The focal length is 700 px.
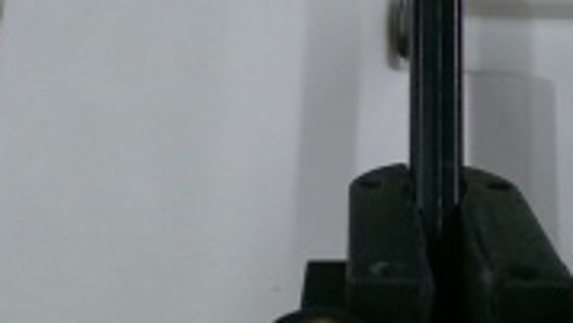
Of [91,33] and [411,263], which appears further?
[91,33]

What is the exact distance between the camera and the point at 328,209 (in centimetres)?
13.5

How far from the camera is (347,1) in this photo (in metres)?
0.15

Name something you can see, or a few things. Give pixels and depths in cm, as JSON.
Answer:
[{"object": "black carry handle", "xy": [440, 27], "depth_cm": 10.7}]

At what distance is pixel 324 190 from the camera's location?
0.14 meters

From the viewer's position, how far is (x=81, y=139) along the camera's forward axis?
0.15 metres

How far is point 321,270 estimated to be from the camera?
0.09m

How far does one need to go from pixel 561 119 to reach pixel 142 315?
9.8cm

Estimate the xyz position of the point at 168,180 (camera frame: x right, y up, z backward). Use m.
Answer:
(-0.023, -0.004, -0.143)

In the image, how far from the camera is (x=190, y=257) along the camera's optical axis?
0.13 meters

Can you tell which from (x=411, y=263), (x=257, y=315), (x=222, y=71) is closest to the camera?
(x=411, y=263)

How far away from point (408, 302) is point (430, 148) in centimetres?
3.1

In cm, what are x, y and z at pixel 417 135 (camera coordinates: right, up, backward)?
(2.0, 0.4, -10.3)

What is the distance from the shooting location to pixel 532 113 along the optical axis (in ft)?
0.48

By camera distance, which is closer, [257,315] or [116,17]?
[257,315]

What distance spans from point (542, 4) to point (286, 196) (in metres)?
0.07

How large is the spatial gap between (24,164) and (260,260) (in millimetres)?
58

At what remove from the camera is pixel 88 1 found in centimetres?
16.1
